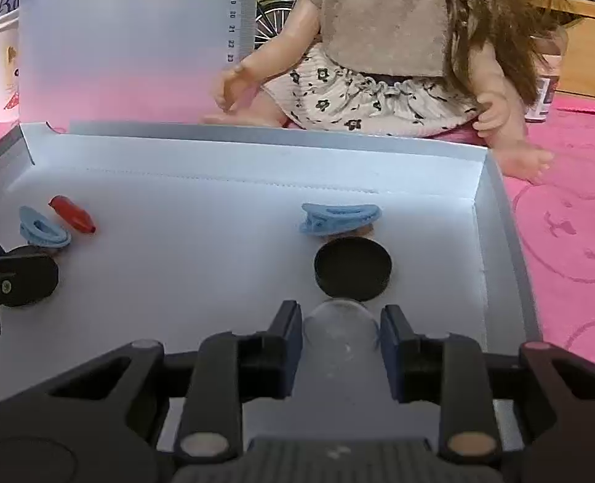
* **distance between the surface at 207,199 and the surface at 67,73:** 19.9 cm
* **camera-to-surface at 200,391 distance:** 7.4 cm
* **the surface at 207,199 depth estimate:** 24.1 cm
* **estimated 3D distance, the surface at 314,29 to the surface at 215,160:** 12.0 cm
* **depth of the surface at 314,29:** 28.7 cm
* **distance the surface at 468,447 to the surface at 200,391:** 4.4 cm
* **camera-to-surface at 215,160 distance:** 24.7 cm
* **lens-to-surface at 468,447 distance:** 5.7 cm
